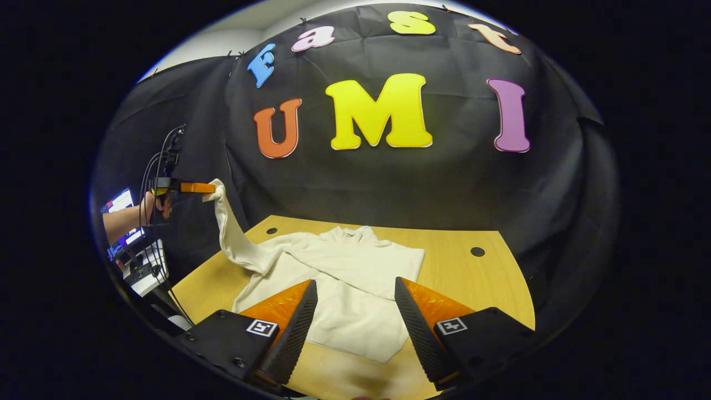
How far off is the spot at x=416, y=316 from the spot at x=324, y=216? I need it in millimeters. 768 mm
For this image, determine the depth of the spot at x=357, y=254. I need it in millimeters. 578 mm
Say which is more distant from the camera: the spot at x=416, y=316 or the spot at x=339, y=164. The spot at x=339, y=164
From the camera's viewpoint, is the spot at x=339, y=120 closer in than the spot at x=324, y=216? Yes
